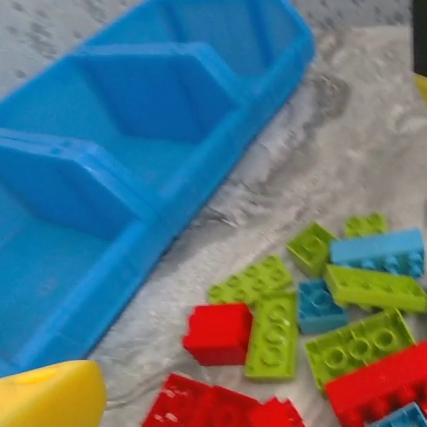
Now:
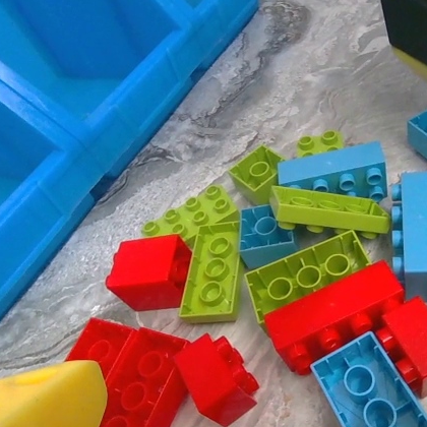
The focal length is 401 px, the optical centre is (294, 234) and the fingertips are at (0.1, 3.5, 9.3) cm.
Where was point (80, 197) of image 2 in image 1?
[152, 258]
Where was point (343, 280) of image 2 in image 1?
[391, 356]
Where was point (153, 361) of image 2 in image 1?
[226, 416]
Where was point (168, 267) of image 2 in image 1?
[237, 332]
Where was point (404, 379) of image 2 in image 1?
out of view
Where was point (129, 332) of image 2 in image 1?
[204, 389]
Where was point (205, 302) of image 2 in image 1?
[267, 364]
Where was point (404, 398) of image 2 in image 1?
out of view
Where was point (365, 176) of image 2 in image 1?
[407, 258]
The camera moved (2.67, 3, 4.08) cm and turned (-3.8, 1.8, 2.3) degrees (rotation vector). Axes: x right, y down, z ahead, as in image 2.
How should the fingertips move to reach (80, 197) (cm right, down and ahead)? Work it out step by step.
In image 1: (152, 258)
Lens distortion: small
Corrected for the turn = (152, 258) rotated by (3.8, -1.8, -2.3) degrees = (139, 237)
Disparity in x = 139 - 80 = 59 px
Pixels from centre = 139 - 294 = -155 px
Depth = (focal length * move right - pixels from centre * move ahead) / disparity = (401 * 2.67 - (-155) * 4.08) / 59 = (1070.67 - (-632.4)) / 59 = 1703.07 / 59 = 28.9 cm
Right of the camera = (x - centre x) * depth / focal length = (80 - 294) * 28.9 / 401 = -15.4 cm
Down from the camera = (y - centre y) * depth / focal length = (197 - 234) * 28.9 / 401 = -2.7 cm
Offset = (right, down, depth) - fingertips = (-15.4, -2.7, 28.9) - (0.1, 3.5, 9.3) = (-15.5, -6.2, 19.6) cm
If I closed now, would that point be between the fingertips? no
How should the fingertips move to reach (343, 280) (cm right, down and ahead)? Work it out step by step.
In image 1: (391, 356)
Lens distortion: small
Corrected for the turn = (391, 356) rotated by (3.8, -1.8, -2.3) degrees = (380, 323)
Disparity in y = 323 - 280 = 43 px
Pixels from centre = 323 - 234 = 89 px
Depth = (focal length * move down - pixels from centre * move ahead) / disparity = (401 * 3 - 89 * 4.08) / 43 = (1203 - 363.12) / 43 = 839.88 / 43 = 19.5 cm
Right of the camera = (x - centre x) * depth / focal length = (343 - 294) * 19.5 / 401 = 2.4 cm
Down from the camera = (y - centre y) * depth / focal length = (280 - 234) * 19.5 / 401 = 2.2 cm
Offset = (right, down, depth) - fingertips = (2.4, 2.2, 19.5) - (0.1, 3.5, 9.3) = (2.3, -1.3, 10.2) cm
If I closed now, would that point be between the fingertips? no
